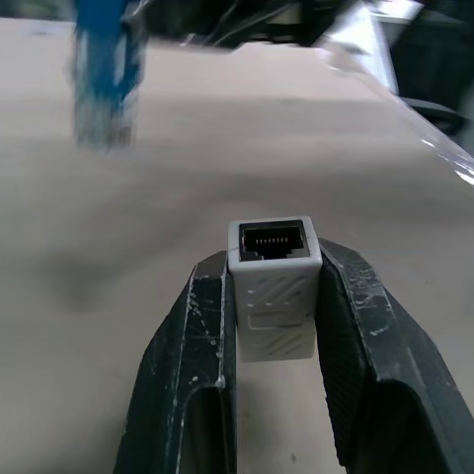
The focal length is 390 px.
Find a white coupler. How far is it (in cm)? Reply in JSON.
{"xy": [275, 260], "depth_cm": 8.3}
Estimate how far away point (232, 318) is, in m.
0.077
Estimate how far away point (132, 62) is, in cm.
8.1
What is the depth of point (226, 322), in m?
0.069
